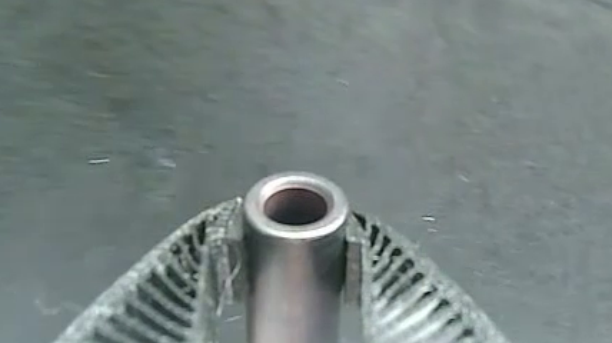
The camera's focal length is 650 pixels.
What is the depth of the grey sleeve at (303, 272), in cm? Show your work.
Real span ≈ 1.8 cm
Edges: (246, 275), (345, 271)
Apparent span = √((345 − 246)² + (275 − 271)²) = 99 px
Depth = focal length × real span / apparent span = 650 × 1.8 / 99 = 11.8 cm
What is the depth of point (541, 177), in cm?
24.7
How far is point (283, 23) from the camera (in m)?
0.227
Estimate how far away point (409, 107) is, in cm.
23.6
